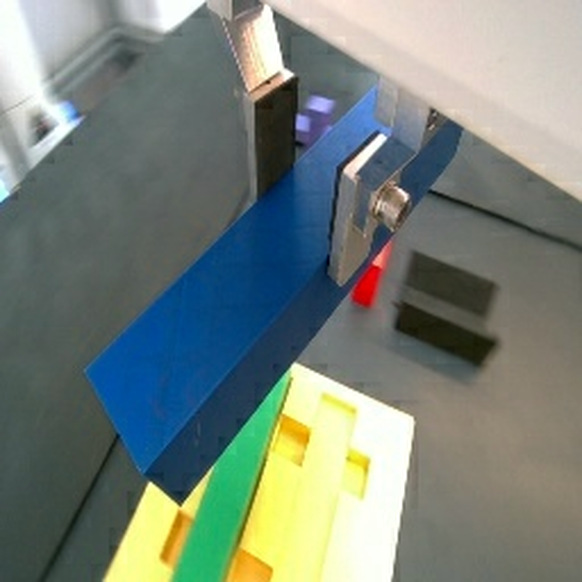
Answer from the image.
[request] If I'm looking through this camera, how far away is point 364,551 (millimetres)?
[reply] 316
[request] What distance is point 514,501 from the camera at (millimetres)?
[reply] 389
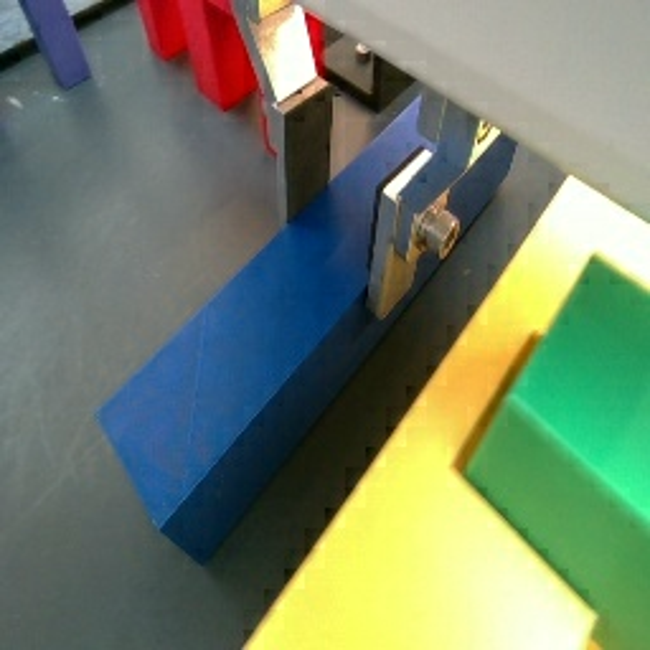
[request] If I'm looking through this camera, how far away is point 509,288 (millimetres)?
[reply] 115
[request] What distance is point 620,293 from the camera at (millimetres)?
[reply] 79
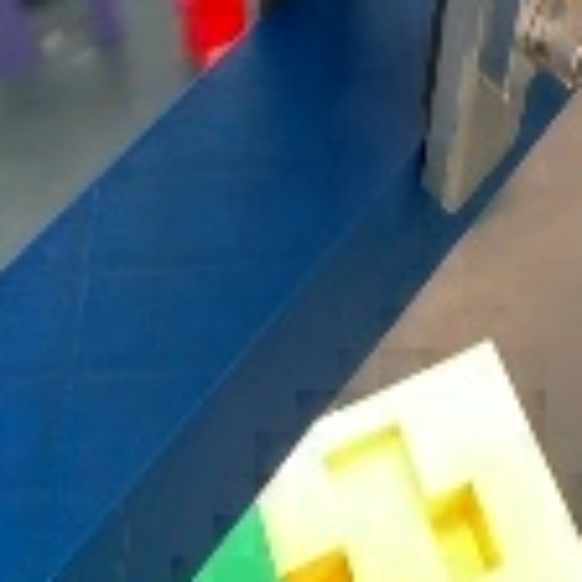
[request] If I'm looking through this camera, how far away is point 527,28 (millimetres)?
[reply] 116
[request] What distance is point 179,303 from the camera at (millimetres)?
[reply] 136
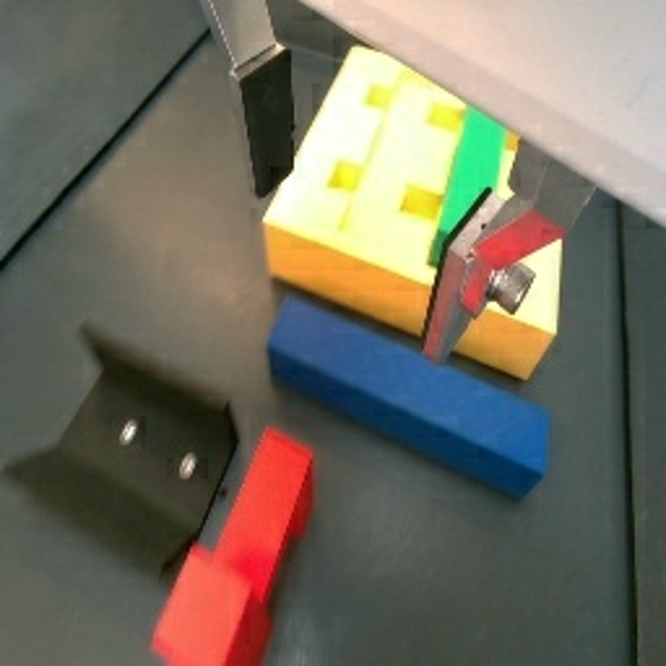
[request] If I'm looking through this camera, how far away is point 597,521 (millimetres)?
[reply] 284
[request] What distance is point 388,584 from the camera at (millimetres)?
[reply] 263
